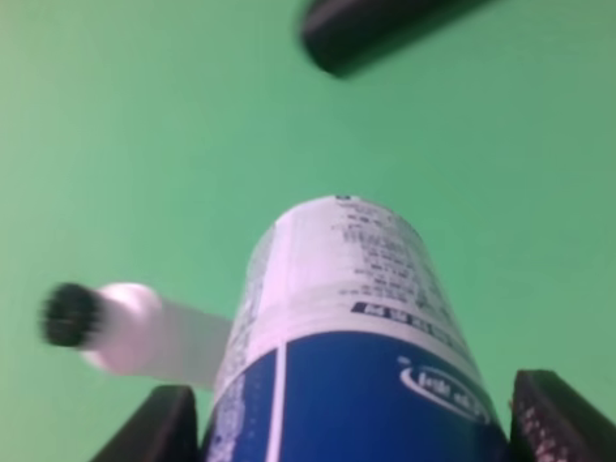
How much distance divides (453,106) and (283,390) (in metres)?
0.37

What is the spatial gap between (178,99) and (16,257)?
0.17 m

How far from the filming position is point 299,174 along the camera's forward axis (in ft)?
1.60

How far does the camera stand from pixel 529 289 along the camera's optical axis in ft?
1.26

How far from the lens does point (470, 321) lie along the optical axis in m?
0.40

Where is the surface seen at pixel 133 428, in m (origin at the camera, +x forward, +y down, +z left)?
(0.099, 0.024, 0.021)

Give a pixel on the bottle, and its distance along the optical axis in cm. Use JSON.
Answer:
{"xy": [347, 379], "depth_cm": 9.8}

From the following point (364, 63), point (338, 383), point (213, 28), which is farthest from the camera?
point (213, 28)

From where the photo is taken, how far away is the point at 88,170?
0.59 metres

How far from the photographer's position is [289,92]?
51.6 cm

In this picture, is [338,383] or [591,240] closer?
[338,383]

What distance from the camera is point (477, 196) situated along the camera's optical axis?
418mm

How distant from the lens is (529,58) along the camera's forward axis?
430mm

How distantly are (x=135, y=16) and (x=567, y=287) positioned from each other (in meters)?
0.41

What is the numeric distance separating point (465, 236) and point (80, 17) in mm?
418

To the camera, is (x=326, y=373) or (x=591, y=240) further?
(x=591, y=240)

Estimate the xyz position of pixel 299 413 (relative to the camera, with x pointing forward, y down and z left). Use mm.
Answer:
(95, 21, 1)

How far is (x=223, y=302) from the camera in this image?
48.2cm
